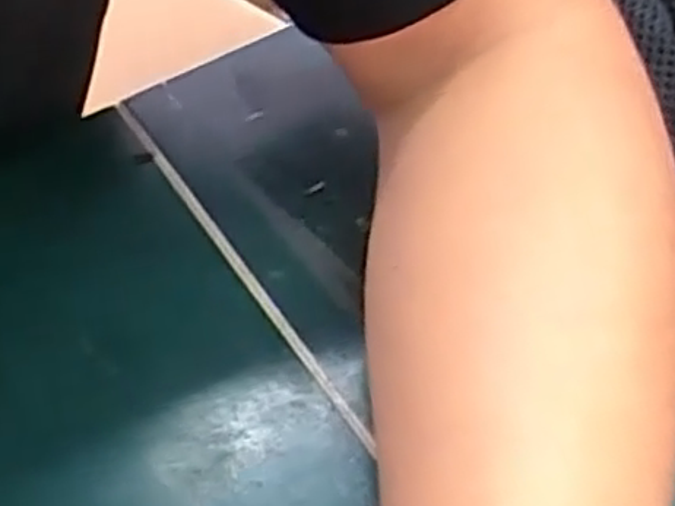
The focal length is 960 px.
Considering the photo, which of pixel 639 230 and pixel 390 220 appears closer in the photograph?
pixel 639 230

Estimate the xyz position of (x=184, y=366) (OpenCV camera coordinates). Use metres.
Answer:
(-0.052, 0.039, 0.323)

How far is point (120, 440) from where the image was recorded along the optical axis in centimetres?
31.2

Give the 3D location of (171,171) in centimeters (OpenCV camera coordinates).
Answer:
(-6.4, -3.1, 36.2)

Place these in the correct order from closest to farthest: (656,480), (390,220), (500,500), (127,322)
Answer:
1. (500,500)
2. (656,480)
3. (390,220)
4. (127,322)

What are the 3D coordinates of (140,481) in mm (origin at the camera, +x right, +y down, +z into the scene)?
(-64, 74, 306)

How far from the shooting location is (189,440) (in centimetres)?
31.1

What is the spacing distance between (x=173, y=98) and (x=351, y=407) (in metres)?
0.15

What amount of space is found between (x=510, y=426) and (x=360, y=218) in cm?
13.3

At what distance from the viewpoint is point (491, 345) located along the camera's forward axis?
0.24 m

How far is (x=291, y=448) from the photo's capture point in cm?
30.7

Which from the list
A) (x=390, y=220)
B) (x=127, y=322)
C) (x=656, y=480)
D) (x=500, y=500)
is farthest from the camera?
(x=127, y=322)

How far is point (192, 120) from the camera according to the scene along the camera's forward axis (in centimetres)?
37.7

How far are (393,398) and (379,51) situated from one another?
10.7 cm

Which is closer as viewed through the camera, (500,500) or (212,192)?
(500,500)

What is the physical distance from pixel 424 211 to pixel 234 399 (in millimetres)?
93

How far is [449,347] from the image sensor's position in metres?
0.25

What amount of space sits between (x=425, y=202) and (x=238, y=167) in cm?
11.2

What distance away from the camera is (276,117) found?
0.39 metres

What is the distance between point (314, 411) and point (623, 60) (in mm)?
142

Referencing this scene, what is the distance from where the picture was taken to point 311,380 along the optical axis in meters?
0.31

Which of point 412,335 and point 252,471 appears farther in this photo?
point 252,471

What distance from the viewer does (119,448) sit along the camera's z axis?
0.31 meters
